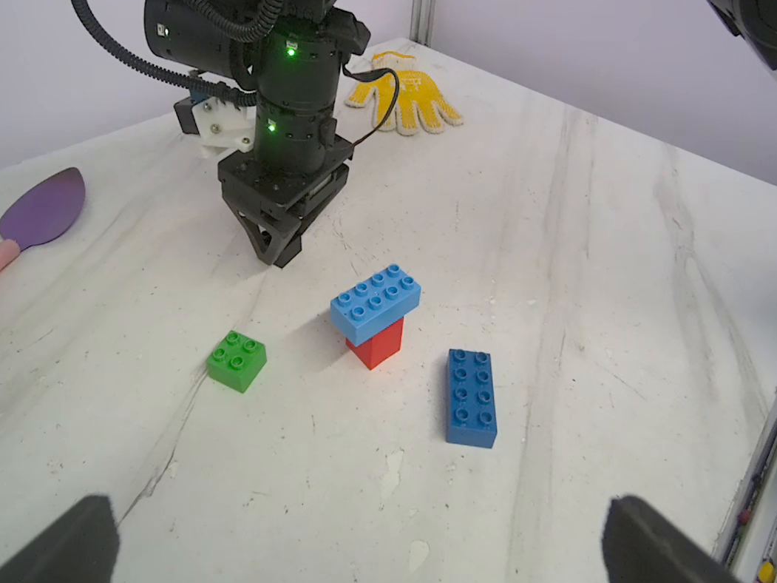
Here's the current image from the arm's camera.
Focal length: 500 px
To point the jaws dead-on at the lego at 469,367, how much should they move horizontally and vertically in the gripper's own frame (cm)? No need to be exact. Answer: The sideways and vertical offset from the gripper's axis to the lego at 469,367 is 8 centimetres right and 16 centimetres down.
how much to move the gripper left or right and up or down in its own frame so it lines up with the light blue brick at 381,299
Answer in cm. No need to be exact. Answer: It's 1 centimetre right and 11 centimetres down in the gripper's frame.
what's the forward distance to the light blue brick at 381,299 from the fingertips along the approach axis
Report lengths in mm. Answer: That'd be 246 millimetres.
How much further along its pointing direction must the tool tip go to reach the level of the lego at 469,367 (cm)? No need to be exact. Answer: The lego at 469,367 is 24 centimetres ahead.
